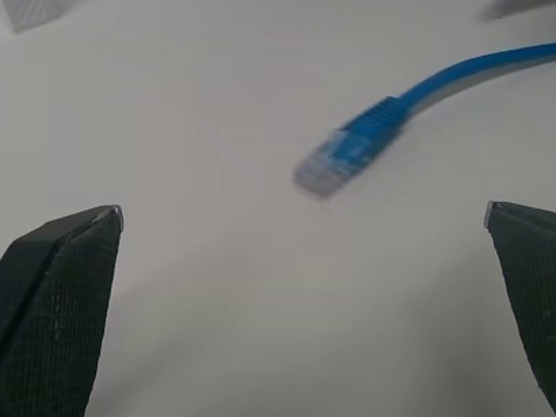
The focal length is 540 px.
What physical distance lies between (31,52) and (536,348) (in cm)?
19.6

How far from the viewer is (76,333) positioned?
3.05 inches

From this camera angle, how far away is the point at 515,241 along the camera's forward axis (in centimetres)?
9.3

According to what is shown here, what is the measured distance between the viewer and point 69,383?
7.5 cm

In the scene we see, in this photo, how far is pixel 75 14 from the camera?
215 mm

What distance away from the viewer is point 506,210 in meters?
0.097

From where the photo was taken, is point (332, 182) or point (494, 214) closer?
point (494, 214)

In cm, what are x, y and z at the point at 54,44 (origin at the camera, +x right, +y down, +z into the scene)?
(-8.8, -6.5, 20.3)

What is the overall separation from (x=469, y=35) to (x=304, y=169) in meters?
0.096

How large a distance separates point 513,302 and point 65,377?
7.2 centimetres

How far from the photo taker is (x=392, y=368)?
4.30 inches

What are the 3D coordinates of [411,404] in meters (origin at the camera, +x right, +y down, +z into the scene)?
(0.025, 0.037, 0.104)

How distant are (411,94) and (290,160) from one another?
4.5 cm

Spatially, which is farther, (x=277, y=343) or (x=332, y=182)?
(x=332, y=182)

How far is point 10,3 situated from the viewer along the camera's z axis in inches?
7.77

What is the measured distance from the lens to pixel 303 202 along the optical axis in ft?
0.501

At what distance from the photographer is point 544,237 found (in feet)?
0.273

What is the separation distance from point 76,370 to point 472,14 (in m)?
0.201

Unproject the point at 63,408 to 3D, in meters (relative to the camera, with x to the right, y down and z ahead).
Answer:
(-0.029, 0.027, 0.073)

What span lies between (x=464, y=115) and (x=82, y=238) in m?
0.134
